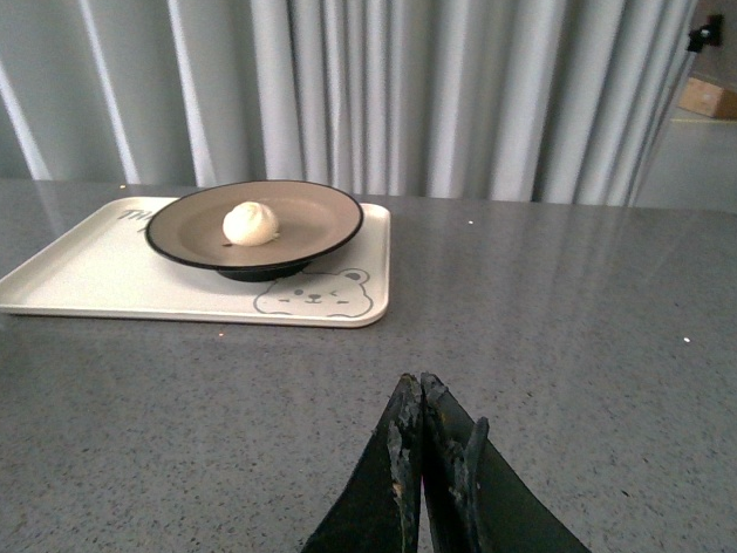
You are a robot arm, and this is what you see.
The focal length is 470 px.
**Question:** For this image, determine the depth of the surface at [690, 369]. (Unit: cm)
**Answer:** around 37.4 cm

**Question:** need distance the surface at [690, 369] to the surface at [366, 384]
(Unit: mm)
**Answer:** around 265 mm

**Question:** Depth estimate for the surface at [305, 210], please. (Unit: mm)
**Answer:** around 561 mm

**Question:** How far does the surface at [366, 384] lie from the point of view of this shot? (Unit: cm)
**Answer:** around 35.1 cm

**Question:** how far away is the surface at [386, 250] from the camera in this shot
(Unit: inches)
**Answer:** around 20.9 in

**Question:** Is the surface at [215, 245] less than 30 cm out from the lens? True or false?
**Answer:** false

